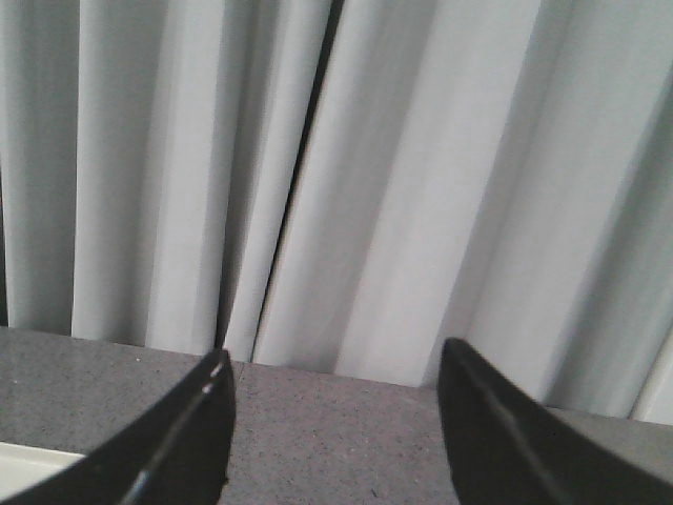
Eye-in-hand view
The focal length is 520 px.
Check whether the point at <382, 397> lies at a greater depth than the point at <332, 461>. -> Yes
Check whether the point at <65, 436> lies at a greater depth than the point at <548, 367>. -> No
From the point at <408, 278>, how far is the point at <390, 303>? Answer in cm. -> 4.6 centimetres
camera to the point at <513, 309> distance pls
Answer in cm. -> 69.6 centimetres
